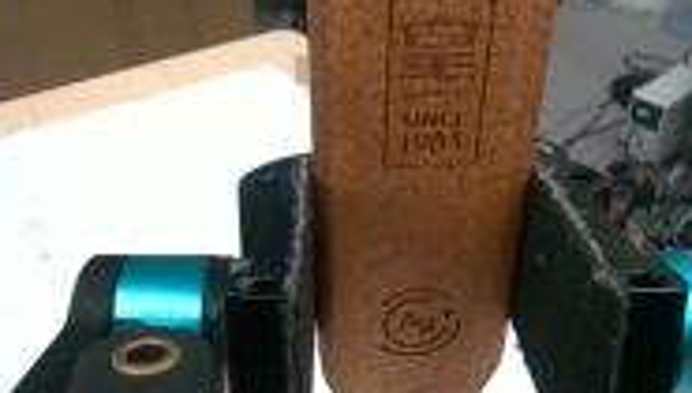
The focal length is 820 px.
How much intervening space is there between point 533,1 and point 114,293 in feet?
0.168

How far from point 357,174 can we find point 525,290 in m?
0.025

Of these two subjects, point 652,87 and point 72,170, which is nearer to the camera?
point 72,170

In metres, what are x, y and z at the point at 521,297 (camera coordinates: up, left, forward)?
(-0.012, -0.021, 0.097)

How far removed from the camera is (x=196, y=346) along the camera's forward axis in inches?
2.71

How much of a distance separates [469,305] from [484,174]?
0.016m

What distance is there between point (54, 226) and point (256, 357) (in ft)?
1.798

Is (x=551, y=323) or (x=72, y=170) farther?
(x=72, y=170)

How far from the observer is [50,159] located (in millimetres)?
657

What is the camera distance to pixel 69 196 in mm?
610

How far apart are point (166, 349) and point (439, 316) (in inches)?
1.47

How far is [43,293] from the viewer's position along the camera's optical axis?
52.2 cm

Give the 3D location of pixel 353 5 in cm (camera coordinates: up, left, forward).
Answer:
(1.9, -0.1, 8.0)

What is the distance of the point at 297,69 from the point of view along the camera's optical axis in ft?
2.605

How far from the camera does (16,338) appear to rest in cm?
48.9

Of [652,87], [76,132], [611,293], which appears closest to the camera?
[611,293]

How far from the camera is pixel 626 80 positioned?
2.126 meters

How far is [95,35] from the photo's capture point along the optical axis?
6.842 ft

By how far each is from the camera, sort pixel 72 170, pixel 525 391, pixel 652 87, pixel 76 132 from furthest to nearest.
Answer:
pixel 652 87, pixel 76 132, pixel 72 170, pixel 525 391

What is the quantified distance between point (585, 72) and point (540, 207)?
224.0cm

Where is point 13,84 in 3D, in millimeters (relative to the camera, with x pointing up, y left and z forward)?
(288, 853, 2064)

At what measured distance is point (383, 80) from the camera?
84mm

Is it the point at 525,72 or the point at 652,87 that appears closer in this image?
the point at 525,72
